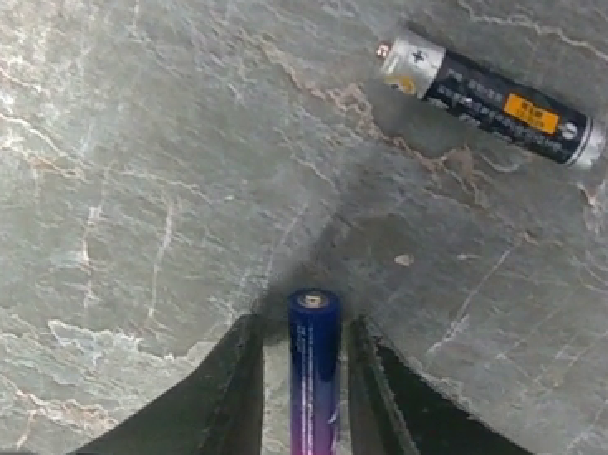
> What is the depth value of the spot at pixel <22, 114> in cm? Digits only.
13.7
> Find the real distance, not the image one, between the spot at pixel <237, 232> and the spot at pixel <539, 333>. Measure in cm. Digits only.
6.7
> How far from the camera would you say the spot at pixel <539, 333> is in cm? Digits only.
15.0
